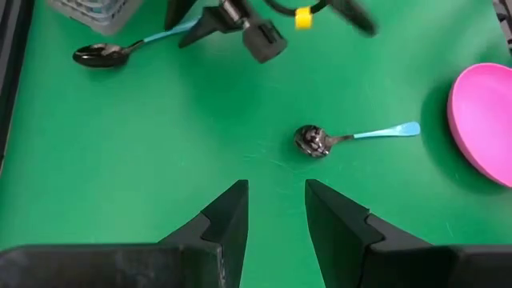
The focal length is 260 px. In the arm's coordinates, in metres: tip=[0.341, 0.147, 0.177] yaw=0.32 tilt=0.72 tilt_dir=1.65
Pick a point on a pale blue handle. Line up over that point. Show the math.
Pale blue handle: at (410, 129)
Where the gripper would land: (234, 220)
Offset right in the image ≈ 0.238 m
Offset up in the image ≈ 0.123 m
Image right, in the arm's axes = (cos(yaw), sin(yaw)) = (cos(0.32), sin(0.32)) = (0.949, 0.315)
Image up, in the arm's axes = (-sin(yaw), cos(yaw)) = (-0.315, 0.949)
Move = offset right × image right + offset up × image up = 0.238 × (0.949, 0.315) + 0.123 × (-0.315, 0.949) = (0.187, 0.192) m
Goal = tip + move = (0.341, 0.147) + (0.187, 0.192) = (0.528, 0.339) m
Length of the move = √(0.187² + 0.192²) = 0.268 m
Lined up already (within 0.02 m)? 0.268 ≥ 0.02, so no
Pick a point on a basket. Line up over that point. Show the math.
Basket: at (104, 14)
Where the gripper would land: (234, 220)
Offset right in the image ≈ -0.153 m
Offset up in the image ≈ 0.210 m
Image right, in the arm's axes = (cos(yaw), sin(yaw)) = (cos(0.32), sin(0.32)) = (0.949, 0.315)
Image up, in the arm's axes = (-sin(yaw), cos(yaw)) = (-0.315, 0.949)
Move = offset right × image right + offset up × image up = -0.153 × (0.949, 0.315) + 0.210 × (-0.315, 0.949) = (-0.211, 0.151) m
Goal = tip + move = (0.341, 0.147) + (-0.211, 0.151) = (0.130, 0.298) m
Length of the move = √((-0.211)² + 0.151²) = 0.259 m
Lined up already (within 0.02 m)? 0.259 ≥ 0.02, so no
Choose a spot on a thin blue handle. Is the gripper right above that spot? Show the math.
Thin blue handle: at (166, 33)
Where the gripper would land: (234, 220)
Offset right in the image ≈ -0.092 m
Offset up in the image ≈ 0.218 m
Image right, in the arm's axes = (cos(yaw), sin(yaw)) = (cos(0.32), sin(0.32)) = (0.949, 0.315)
Image up, in the arm's axes = (-sin(yaw), cos(yaw)) = (-0.315, 0.949)
Move = offset right × image right + offset up × image up = -0.092 × (0.949, 0.315) + 0.218 × (-0.315, 0.949) = (-0.156, 0.178) m
Goal = tip + move = (0.341, 0.147) + (-0.156, 0.178) = (0.185, 0.325) m
Length of the move = √((-0.156)² + 0.178²) = 0.237 m
Lined up (within 0.02 m)? 0.237 ≥ 0.02, so no
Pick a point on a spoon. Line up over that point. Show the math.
Spoon: at (315, 143)
Where the gripper would land: (234, 220)
Offset right in the image ≈ 0.087 m
Offset up in the image ≈ 0.083 m
Image right, in the arm's axes = (cos(yaw), sin(yaw)) = (cos(0.32), sin(0.32)) = (0.949, 0.315)
Image up, in the arm's axes = (-sin(yaw), cos(yaw)) = (-0.315, 0.949)
Move = offset right × image right + offset up × image up = 0.087 × (0.949, 0.315) + 0.083 × (-0.315, 0.949) = (0.056, 0.106) m
Goal = tip + move = (0.341, 0.147) + (0.056, 0.106) = (0.397, 0.253) m
Length of the move = √(0.056² + 0.106²) = 0.120 m
Lined up already (within 0.02 m)? 0.120 ≥ 0.02, so no
